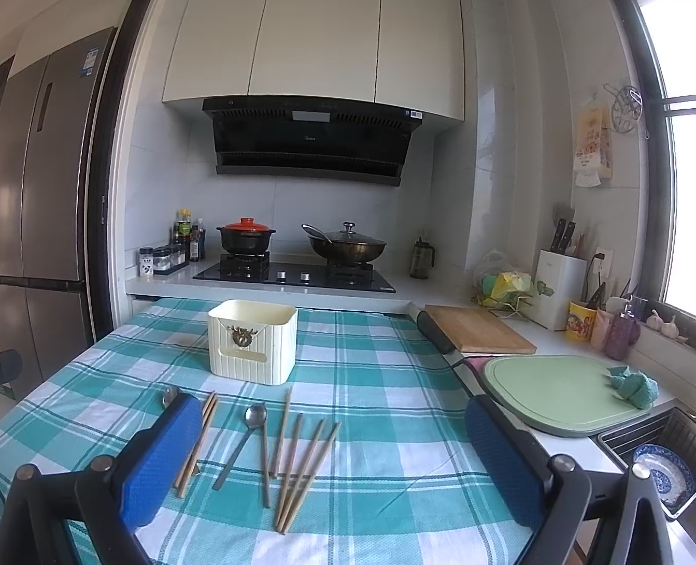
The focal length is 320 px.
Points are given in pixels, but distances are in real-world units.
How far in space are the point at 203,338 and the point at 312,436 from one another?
436 mm

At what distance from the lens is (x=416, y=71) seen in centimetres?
110.4

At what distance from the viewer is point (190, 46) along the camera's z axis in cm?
97.4

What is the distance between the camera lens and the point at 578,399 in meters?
0.445

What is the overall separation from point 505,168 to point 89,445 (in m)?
1.465

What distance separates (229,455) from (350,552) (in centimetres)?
21.6

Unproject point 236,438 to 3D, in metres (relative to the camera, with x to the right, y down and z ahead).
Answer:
(-0.164, 0.232, 0.412)

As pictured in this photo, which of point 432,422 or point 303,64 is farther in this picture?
point 303,64

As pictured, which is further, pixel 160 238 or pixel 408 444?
pixel 160 238

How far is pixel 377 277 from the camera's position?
4.565 feet

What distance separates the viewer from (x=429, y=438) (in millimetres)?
460

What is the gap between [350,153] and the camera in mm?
1376

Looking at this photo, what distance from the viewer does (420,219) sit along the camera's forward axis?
63.96 inches

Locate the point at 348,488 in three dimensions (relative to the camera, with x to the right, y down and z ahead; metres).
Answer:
(0.004, 0.264, 0.349)

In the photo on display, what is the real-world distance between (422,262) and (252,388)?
3.779ft

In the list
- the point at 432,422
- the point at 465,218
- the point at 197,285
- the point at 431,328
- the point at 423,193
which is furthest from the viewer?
the point at 423,193

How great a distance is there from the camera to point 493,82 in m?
1.024

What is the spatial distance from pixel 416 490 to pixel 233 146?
1454 millimetres

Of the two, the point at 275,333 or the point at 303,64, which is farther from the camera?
the point at 303,64

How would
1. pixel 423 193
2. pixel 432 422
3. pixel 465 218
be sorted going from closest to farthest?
pixel 432 422, pixel 465 218, pixel 423 193

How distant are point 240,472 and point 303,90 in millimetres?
1249

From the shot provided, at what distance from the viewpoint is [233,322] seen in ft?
1.821

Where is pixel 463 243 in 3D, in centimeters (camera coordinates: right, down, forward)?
(45.5, -15.7, 120.0)
